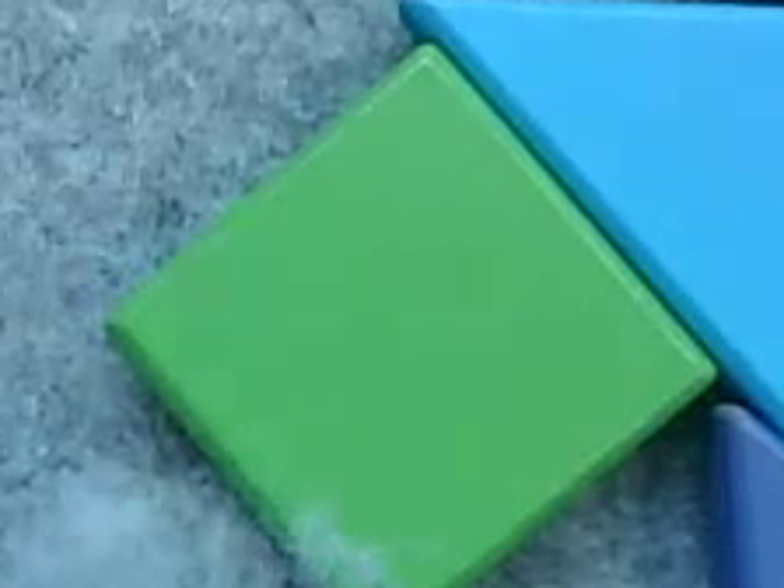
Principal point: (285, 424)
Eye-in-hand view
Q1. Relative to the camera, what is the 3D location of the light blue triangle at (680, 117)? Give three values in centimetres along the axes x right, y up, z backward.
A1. [3.0, 2.4, -12.1]

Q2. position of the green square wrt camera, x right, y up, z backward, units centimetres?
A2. [0.9, 0.6, -12.1]

